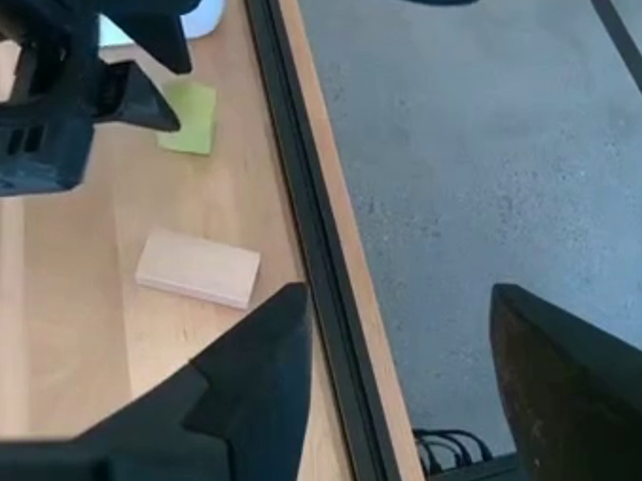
Camera distance of the tan block at (x=199, y=269) in mm? Return JSON. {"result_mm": 338}
Let me know the depth of the spot at (x=356, y=114). (Unit: mm) Return JSON. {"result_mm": 1385}
Depth to the spot at (x=188, y=127), please. (Unit: mm) Return JSON. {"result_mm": 365}
Between the spot at (x=500, y=264) and the spot at (x=135, y=296), which is further from where the shot was taken? Return JSON. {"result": "spot at (x=500, y=264)"}
please estimate depth for the spot at (x=394, y=294)
(Unit: mm) Return JSON. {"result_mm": 1217}
